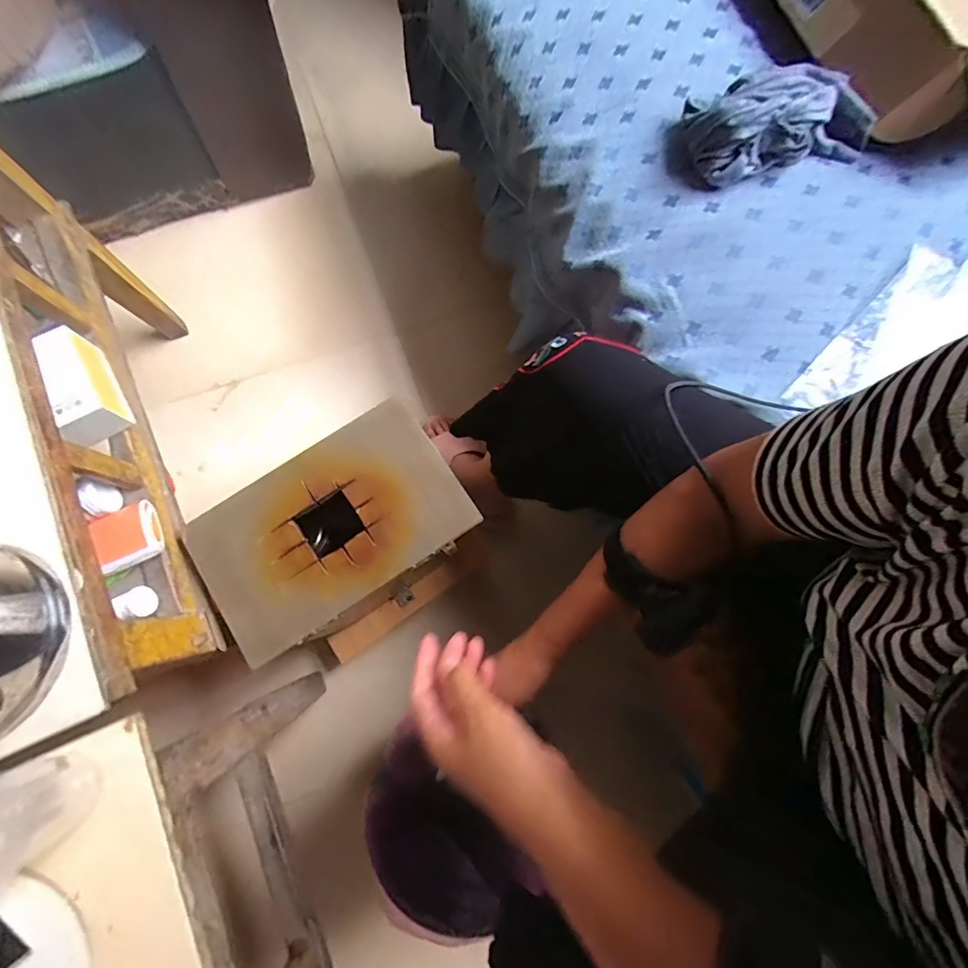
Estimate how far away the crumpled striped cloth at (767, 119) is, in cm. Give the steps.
Endpoints: (674, 130), (853, 93)
Actual size ≈ 21.2 cm
Size in the image = √((853 - 674)² + (130 - 93)²) = 183 px
Focal length ≈ 460 px
Depth = focal length × actual size / size in the image = 460 × 21.2 / 183 = 53.3 cm
